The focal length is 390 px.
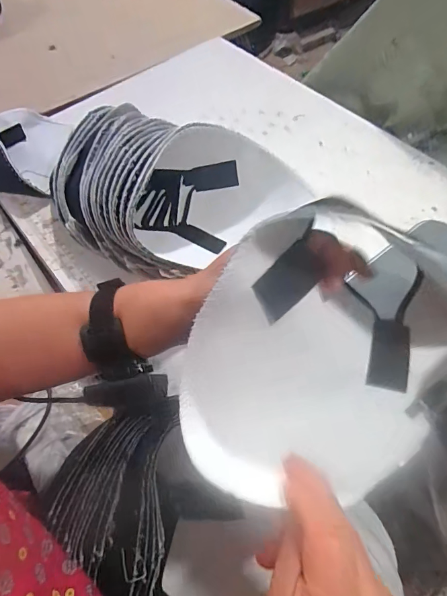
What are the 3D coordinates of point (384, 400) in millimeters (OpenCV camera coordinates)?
(115, 77, 304)

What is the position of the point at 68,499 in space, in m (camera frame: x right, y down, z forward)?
(-0.133, 0.172, 0.315)

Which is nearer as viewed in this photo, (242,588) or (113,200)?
(242,588)

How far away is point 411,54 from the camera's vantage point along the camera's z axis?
1.972 ft

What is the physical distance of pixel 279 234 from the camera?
0.904 ft

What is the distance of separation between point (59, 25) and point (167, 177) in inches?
28.24

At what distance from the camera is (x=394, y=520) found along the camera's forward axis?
1.194ft

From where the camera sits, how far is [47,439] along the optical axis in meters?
0.417

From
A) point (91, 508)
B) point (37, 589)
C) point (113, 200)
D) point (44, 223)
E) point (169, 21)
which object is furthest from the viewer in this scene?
point (169, 21)

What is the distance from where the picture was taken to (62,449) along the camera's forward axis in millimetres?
414

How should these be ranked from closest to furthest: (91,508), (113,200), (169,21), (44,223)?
(91,508) → (113,200) → (44,223) → (169,21)

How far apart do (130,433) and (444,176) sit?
1.785 feet

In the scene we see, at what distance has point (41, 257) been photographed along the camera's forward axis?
50.0 cm

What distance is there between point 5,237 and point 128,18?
0.658m

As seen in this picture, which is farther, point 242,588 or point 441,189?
point 441,189

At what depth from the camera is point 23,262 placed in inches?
20.66

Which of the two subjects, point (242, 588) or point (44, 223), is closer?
point (242, 588)

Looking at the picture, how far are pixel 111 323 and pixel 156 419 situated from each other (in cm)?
9.2

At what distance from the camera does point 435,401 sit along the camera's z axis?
0.993 feet

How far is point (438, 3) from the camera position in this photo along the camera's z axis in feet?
1.788

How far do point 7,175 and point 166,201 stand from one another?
0.816 feet

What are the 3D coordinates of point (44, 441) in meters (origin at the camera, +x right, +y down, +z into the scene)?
(-0.205, 0.163, 0.417)

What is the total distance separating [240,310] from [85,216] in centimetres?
27.4
